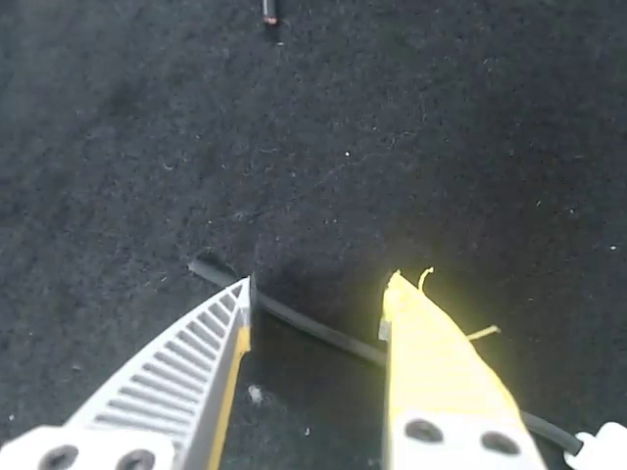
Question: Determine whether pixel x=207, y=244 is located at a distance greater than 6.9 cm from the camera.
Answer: Yes.

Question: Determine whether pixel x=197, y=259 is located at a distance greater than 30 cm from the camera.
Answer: No.

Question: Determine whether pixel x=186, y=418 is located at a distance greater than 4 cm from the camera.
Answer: Yes.

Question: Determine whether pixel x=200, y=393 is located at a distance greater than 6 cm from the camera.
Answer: Yes.

